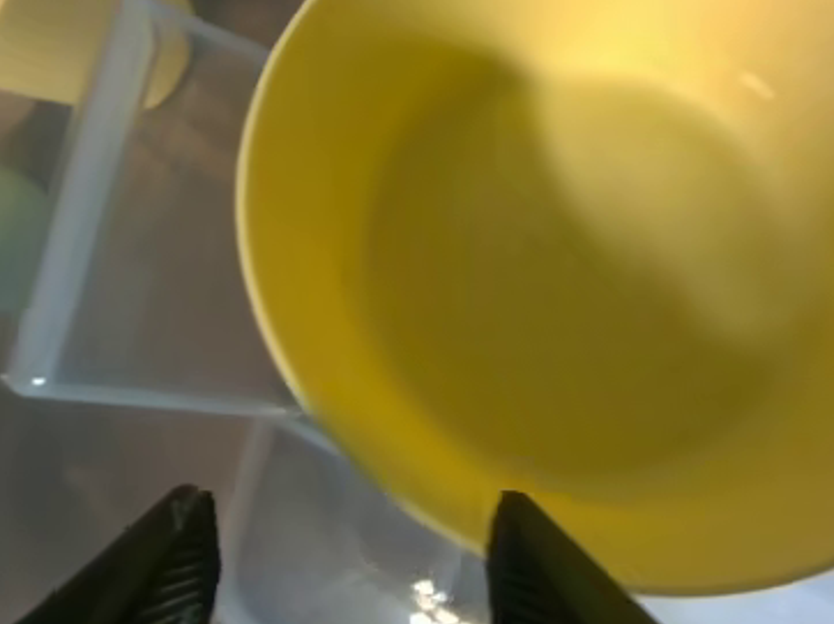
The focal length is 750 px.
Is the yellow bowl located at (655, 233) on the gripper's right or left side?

Right.

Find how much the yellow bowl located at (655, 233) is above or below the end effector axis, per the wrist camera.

Up by 0.7 inches.

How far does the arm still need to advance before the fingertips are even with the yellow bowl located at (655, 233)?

2.6 inches.

